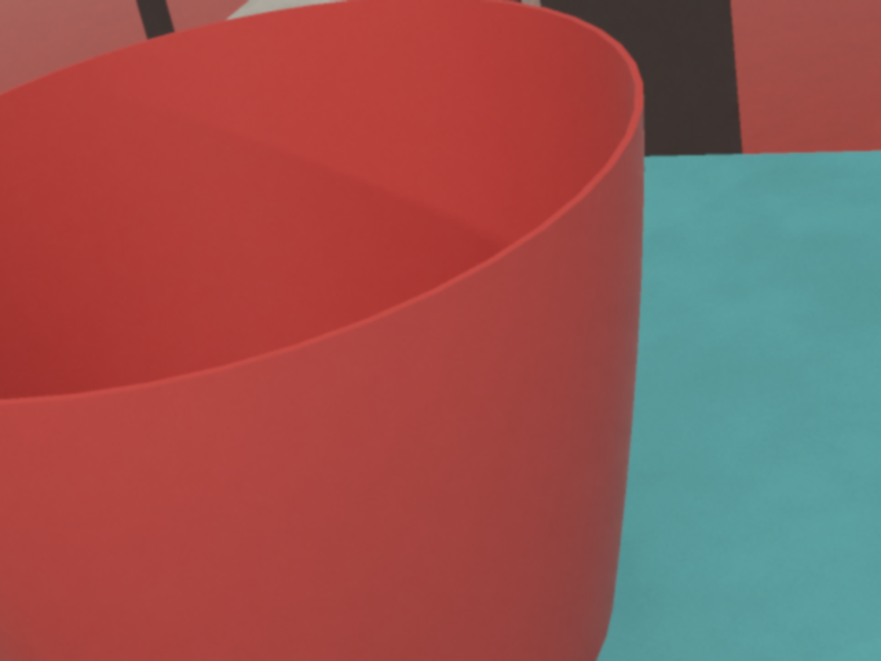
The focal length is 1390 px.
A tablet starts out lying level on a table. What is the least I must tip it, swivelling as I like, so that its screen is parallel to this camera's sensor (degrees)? 60
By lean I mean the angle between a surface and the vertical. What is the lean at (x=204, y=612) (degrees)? 9
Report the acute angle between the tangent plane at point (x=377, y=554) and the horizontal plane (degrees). 81
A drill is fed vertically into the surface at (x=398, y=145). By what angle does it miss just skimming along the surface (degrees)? 8
